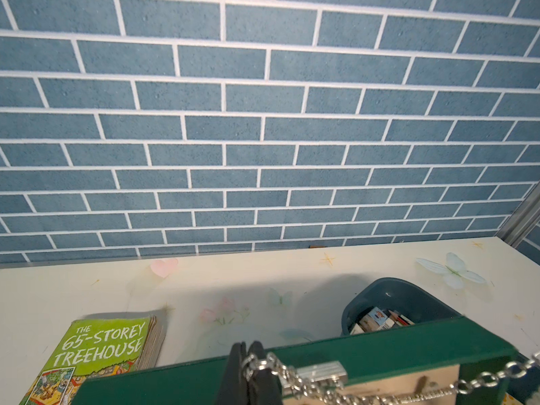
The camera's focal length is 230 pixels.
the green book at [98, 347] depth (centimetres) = 26.2
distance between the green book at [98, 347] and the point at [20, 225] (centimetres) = 25.8
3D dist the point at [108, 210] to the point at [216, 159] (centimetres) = 20.3
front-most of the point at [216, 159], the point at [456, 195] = point at [216, 159]
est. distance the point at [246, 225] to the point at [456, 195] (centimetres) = 46.8
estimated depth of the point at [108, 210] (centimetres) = 36.4
